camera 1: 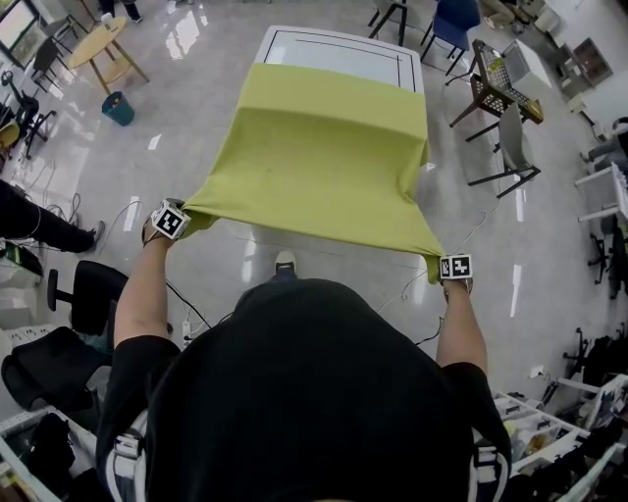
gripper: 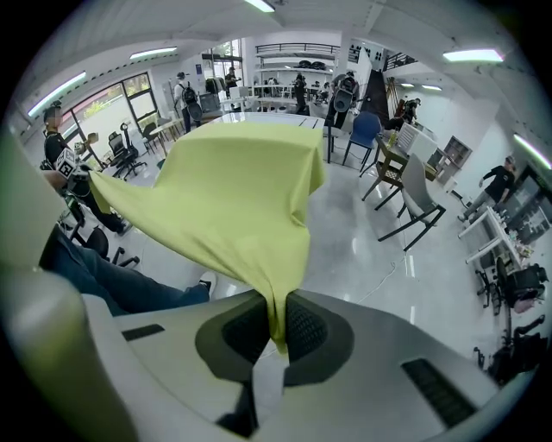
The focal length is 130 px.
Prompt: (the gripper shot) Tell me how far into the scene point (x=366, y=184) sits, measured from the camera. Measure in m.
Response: 1.9 metres

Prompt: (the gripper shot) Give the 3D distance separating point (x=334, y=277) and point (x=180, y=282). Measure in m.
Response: 1.5 metres

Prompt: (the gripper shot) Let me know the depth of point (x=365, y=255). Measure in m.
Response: 1.2 metres

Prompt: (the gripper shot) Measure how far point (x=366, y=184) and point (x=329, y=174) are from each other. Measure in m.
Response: 0.7 metres

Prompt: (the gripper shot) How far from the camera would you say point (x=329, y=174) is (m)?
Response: 2.0 metres

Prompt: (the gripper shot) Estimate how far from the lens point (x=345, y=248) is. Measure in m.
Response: 1.3 metres

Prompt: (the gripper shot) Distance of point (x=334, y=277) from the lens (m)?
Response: 1.1 metres

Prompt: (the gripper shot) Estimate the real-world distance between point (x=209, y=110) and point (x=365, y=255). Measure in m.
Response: 8.5 metres

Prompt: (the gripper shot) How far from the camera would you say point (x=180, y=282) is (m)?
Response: 1.1 metres

